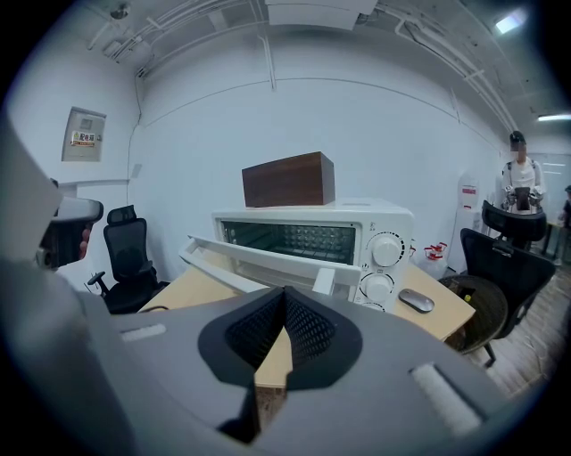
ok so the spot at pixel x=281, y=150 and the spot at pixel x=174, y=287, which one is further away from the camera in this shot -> spot at pixel x=281, y=150
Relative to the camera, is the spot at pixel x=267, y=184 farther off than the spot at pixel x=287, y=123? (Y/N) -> N
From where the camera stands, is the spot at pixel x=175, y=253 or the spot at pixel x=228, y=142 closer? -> spot at pixel x=228, y=142
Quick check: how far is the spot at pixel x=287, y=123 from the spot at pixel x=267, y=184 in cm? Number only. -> 101
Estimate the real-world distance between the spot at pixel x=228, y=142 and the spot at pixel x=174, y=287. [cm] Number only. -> 115
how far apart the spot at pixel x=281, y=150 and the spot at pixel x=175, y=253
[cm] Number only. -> 162
